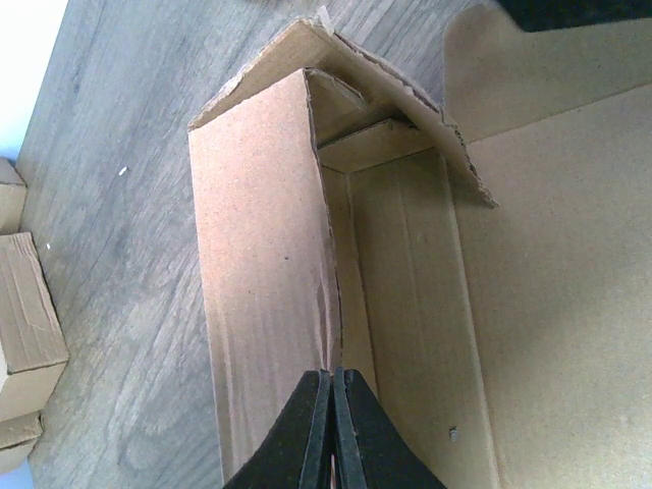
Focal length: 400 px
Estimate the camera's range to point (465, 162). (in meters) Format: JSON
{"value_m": 0.154}

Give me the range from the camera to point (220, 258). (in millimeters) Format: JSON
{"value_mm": 119}

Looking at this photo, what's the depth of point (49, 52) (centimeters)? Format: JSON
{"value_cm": 48.0}

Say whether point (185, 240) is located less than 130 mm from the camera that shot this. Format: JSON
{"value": false}

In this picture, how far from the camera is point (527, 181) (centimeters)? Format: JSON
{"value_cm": 15.5}

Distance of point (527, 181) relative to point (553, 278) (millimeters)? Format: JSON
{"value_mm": 38}

